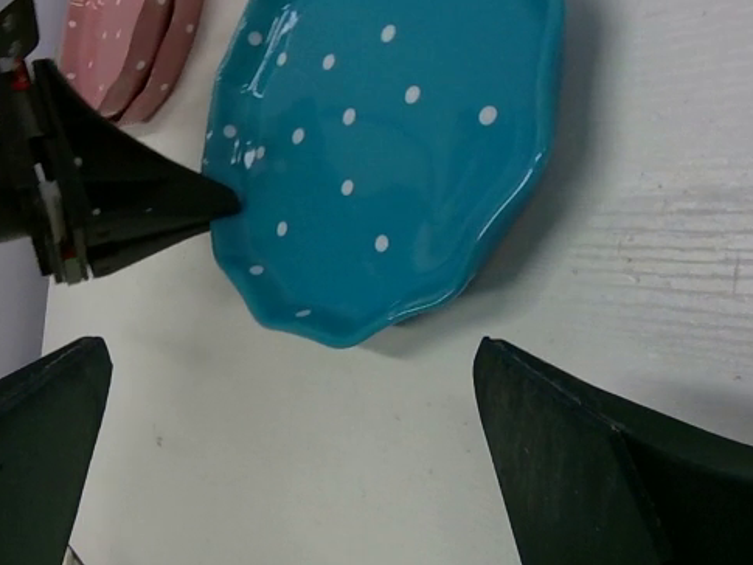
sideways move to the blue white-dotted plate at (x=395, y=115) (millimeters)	43 right
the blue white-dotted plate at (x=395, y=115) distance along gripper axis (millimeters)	131
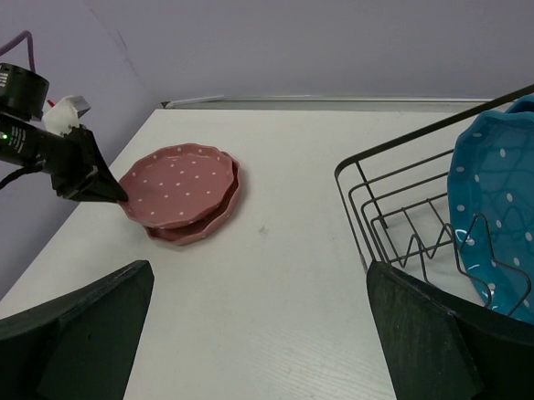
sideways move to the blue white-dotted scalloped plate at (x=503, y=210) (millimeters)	208 right
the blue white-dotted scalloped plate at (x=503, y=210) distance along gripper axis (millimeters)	122
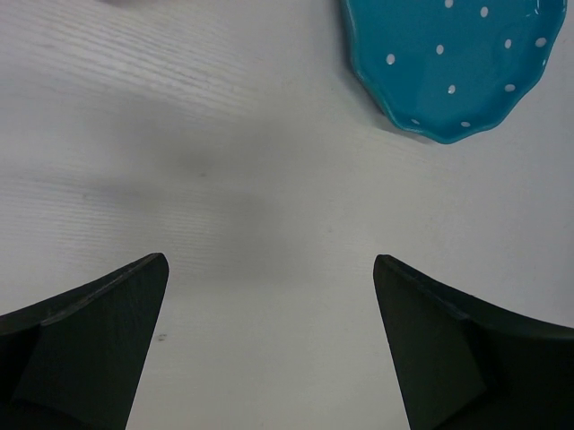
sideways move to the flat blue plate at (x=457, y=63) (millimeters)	140 right
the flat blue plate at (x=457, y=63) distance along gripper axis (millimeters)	185
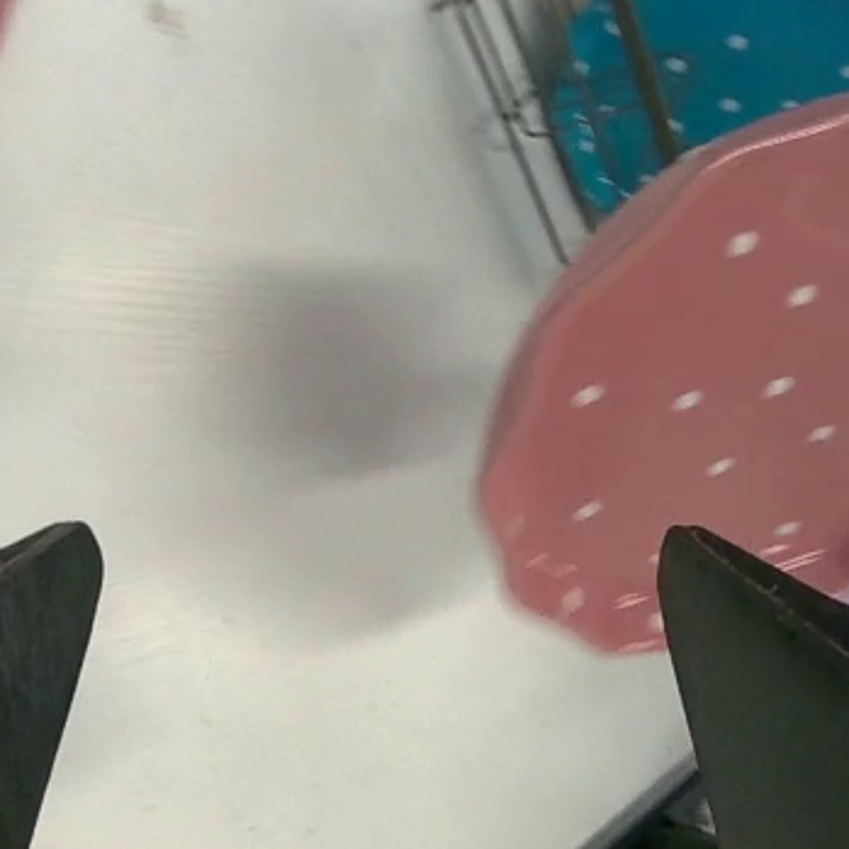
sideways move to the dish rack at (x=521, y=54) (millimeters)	63 right
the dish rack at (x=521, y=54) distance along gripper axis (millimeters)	412
